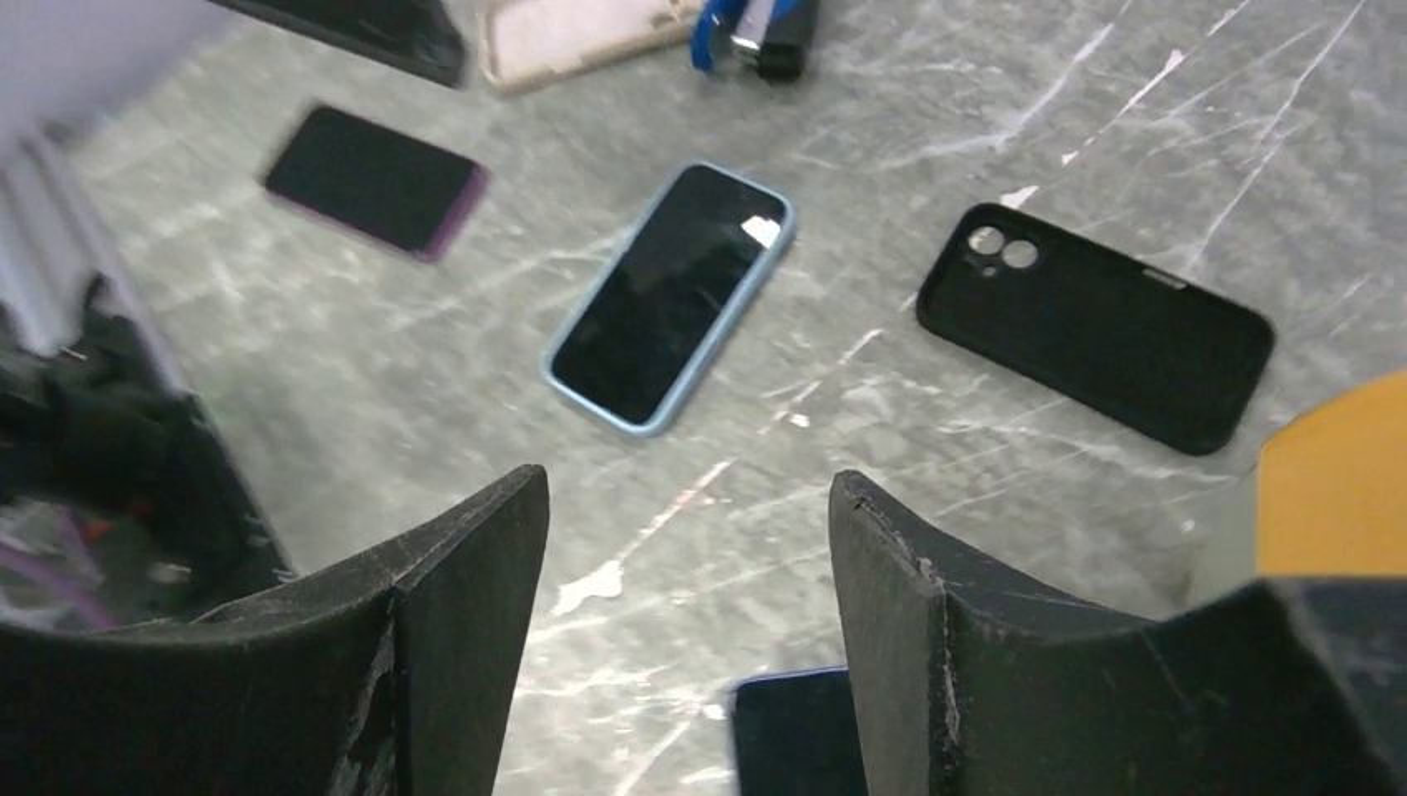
If the black phone case located at (1092, 322) gets towed away from the middle of the image, which side goes first, left or right?
Right
Were the photo reflected across its horizontal midline, where would the black phone case located at (1092, 322) end up, left or right?
Right
